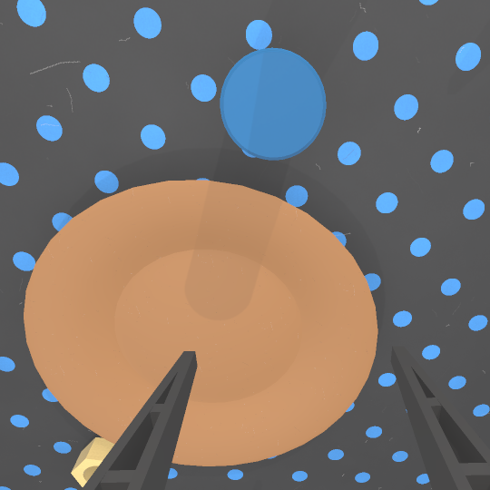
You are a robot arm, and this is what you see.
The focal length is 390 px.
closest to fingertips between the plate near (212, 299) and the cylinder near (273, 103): the cylinder
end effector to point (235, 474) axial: 107 millimeters
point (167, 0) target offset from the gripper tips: left by 54 millimeters, up by 109 millimeters, forward by 103 millimeters
